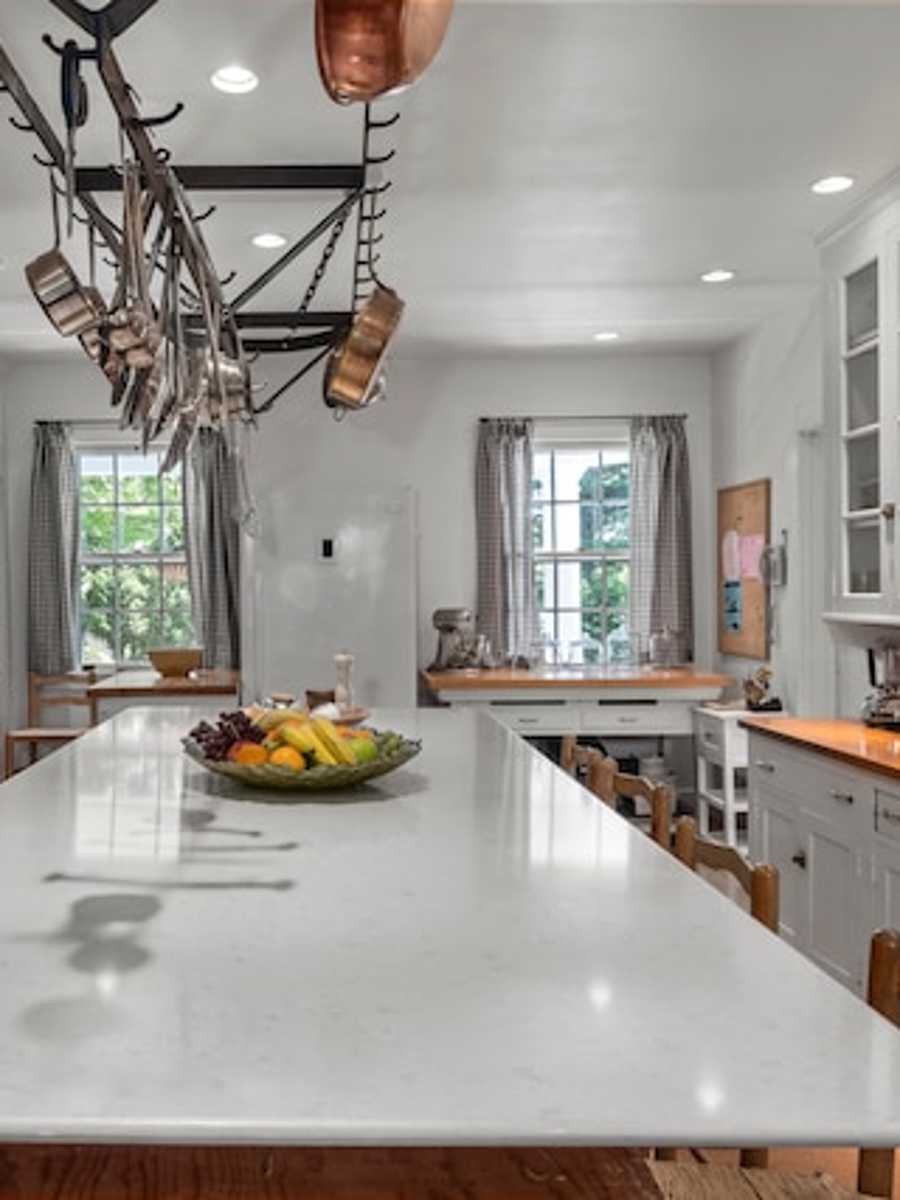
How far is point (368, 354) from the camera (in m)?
2.795
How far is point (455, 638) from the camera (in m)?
5.898
